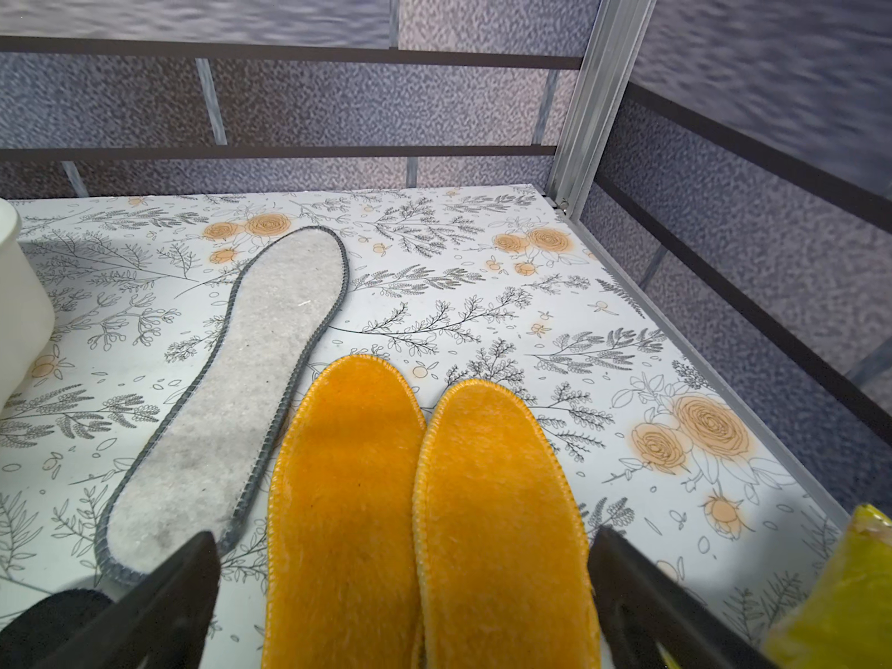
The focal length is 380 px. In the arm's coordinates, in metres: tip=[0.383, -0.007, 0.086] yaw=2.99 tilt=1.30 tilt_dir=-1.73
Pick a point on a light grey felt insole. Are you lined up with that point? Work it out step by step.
Light grey felt insole: at (178, 498)
Going straight down, the gripper lands at: (394, 621)
Gap right in the picture ≈ -0.097 m
Gap up in the picture ≈ 0.042 m
Picture right, in the arm's axes = (cos(yaw), sin(yaw)) = (cos(2.99), sin(2.99)) = (-0.989, 0.151)
Picture up, in the arm's axes = (-sin(yaw), cos(yaw)) = (-0.151, -0.989)
Move = gap right * picture right + gap up * picture up = -0.097 * (-0.989, 0.151) + 0.042 * (-0.151, -0.989) = (0.090, -0.056) m
New position = tip + move = (0.383, -0.007) + (0.090, -0.056) = (0.473, -0.063) m
Length of the move = sqrt(0.090^2 + (-0.056)^2) = 0.106 m
Lined up (within 0.02 m)? 0.106 >= 0.02, so no
